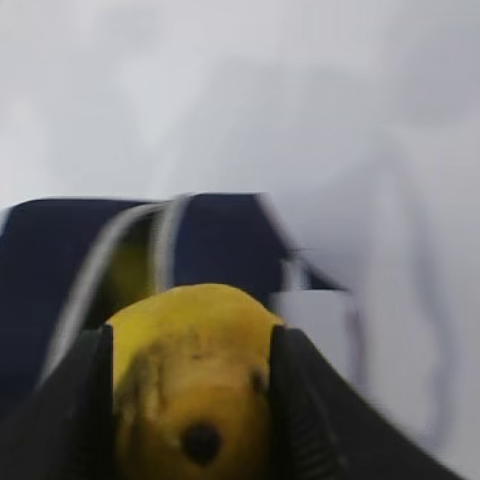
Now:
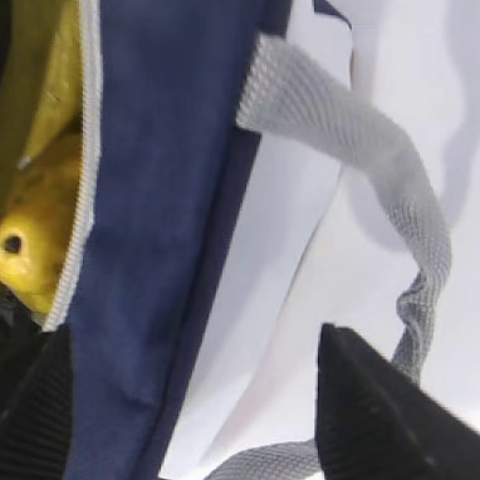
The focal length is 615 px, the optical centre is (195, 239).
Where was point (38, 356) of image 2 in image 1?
on the gripper
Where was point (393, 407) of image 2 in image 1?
on the gripper
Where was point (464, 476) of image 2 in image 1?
on the gripper
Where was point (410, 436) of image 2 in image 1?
on the gripper
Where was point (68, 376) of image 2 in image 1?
on the gripper
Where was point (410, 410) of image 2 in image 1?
on the gripper
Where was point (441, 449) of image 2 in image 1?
on the gripper
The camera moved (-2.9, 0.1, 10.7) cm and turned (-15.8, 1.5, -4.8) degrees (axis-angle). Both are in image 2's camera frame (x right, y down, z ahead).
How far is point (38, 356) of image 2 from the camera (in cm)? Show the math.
Match in image 1: it moves with the camera, so can't triangulate
Estimated depth ≈ 10.3 cm
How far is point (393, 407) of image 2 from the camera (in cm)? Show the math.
Match in image 1: it moves with the camera, so can't triangulate
Estimated depth ≈ 8.8 cm
